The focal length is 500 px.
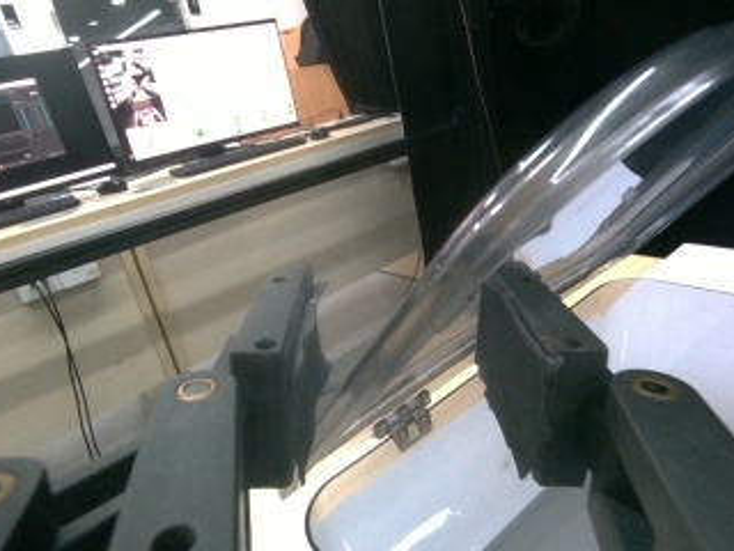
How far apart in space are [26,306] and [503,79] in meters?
1.293

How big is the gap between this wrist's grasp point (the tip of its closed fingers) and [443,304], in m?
0.011

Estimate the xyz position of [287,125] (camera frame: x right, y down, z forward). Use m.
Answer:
(-0.279, -0.526, 1.729)

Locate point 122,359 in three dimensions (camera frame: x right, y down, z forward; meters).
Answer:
(-0.627, 0.215, 1.246)

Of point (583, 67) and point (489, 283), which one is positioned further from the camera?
point (583, 67)

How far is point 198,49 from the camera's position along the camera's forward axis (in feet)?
4.877

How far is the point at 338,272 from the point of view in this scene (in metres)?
1.671

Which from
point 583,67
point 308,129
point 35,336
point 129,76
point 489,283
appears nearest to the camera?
point 489,283

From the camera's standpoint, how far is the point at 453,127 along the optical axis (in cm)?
134.0

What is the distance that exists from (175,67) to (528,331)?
1636mm

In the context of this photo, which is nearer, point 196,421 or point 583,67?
point 196,421

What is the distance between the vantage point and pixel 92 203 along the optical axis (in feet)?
4.090

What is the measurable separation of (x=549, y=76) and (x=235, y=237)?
37.04 inches

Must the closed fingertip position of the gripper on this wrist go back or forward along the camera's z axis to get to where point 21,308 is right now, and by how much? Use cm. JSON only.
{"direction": "forward", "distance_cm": 95.6}

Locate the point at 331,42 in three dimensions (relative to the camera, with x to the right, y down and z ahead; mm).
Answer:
(-142, -918, 1947)

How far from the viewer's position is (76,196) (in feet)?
4.470

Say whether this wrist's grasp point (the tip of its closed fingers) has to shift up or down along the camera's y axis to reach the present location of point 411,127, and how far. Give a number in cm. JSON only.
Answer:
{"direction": "up", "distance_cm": 38.8}

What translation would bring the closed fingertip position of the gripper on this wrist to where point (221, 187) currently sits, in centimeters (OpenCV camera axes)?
(-32.5, -20.0, 96.1)

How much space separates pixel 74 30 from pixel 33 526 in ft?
13.696

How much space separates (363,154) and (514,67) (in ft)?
1.649

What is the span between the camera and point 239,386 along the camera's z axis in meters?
0.075

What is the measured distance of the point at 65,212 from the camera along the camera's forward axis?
1.191 metres

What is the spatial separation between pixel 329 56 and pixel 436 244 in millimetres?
1025

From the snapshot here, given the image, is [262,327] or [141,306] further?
[141,306]

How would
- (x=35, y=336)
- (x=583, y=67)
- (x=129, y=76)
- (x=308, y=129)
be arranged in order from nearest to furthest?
(x=35, y=336) → (x=583, y=67) → (x=129, y=76) → (x=308, y=129)

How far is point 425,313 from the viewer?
11.1 cm

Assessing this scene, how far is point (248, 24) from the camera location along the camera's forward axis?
5.090 feet
